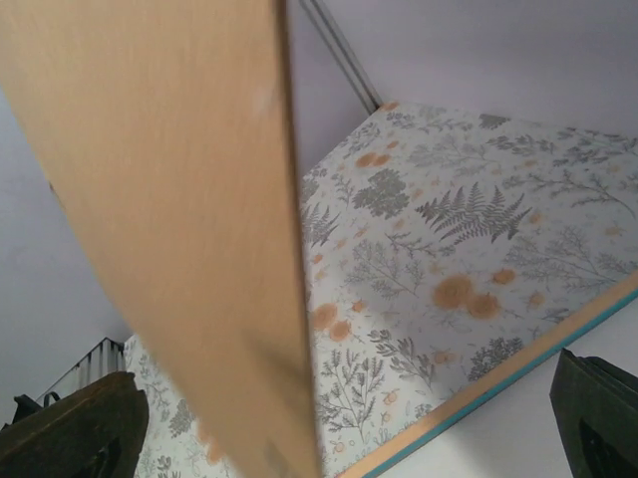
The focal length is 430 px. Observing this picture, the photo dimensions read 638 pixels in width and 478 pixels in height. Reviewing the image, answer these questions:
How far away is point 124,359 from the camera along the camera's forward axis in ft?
2.61

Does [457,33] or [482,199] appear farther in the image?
[457,33]

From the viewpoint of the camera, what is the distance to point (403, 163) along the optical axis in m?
0.68

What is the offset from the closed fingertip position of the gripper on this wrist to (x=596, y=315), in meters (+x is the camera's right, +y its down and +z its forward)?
(0.218, 0.027, 0.238)

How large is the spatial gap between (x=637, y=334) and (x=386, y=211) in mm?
358

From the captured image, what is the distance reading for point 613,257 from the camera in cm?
37.6

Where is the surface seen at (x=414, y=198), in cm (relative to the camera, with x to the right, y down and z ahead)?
(13.6, -5.7, 60.4)

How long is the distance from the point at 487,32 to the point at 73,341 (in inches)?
35.21

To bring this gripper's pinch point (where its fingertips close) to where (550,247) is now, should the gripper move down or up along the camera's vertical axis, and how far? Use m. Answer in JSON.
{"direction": "up", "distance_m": 0.026}

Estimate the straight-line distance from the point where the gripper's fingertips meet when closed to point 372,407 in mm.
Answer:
352

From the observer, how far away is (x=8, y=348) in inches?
31.82

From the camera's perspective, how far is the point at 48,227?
759 millimetres

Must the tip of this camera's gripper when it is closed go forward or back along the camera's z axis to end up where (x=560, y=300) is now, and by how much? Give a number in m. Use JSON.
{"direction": "forward", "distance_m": 0.284}

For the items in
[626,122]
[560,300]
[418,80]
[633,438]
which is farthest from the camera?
[418,80]

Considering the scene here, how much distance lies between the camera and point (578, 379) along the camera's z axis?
83 millimetres

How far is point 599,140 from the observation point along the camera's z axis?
1.563 feet

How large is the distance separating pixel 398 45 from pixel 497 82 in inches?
7.93

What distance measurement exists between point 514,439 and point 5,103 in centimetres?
80.7

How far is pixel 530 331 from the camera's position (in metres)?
0.38

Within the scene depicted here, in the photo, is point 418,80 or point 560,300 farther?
point 418,80

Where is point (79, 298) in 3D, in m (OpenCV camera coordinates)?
(-0.453, 0.112, 0.827)

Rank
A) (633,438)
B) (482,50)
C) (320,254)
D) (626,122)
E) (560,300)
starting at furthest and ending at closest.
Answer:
(320,254) → (482,50) → (626,122) → (560,300) → (633,438)

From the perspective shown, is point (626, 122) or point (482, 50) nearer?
point (626, 122)

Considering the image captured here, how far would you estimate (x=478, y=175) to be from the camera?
55.7 centimetres

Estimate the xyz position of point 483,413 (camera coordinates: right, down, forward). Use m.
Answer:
(0.139, 0.148, 0.352)

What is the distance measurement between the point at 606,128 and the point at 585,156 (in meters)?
0.04

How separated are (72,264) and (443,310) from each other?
679 mm
